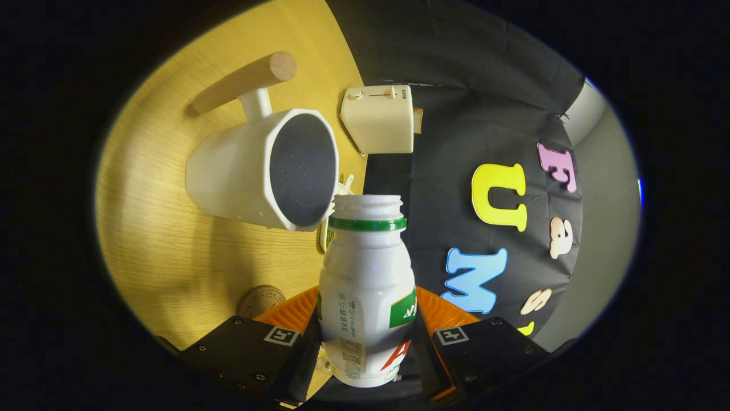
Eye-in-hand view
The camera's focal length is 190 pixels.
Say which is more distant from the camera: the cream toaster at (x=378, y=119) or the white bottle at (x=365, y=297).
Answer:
That's the cream toaster.
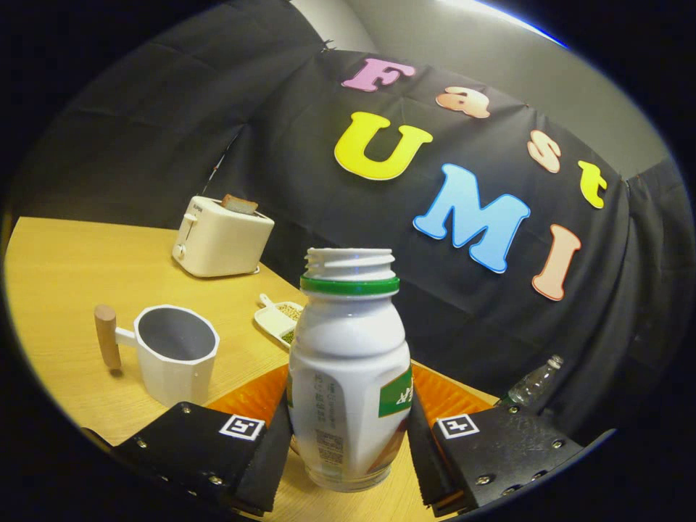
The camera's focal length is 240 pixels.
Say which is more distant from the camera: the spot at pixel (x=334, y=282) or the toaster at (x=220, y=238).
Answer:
That's the toaster at (x=220, y=238).
